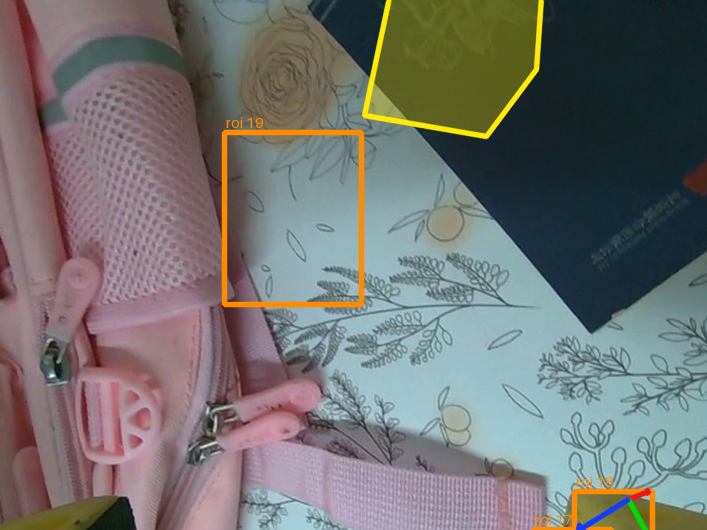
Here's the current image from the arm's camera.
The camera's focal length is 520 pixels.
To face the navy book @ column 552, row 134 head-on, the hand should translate 2.0 inches right and 2.3 inches up.
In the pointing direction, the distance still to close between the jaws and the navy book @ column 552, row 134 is 2.4 inches.
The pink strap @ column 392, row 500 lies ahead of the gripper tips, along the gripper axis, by 2.5 inches.
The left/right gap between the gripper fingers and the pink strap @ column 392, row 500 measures 0.6 inches right.
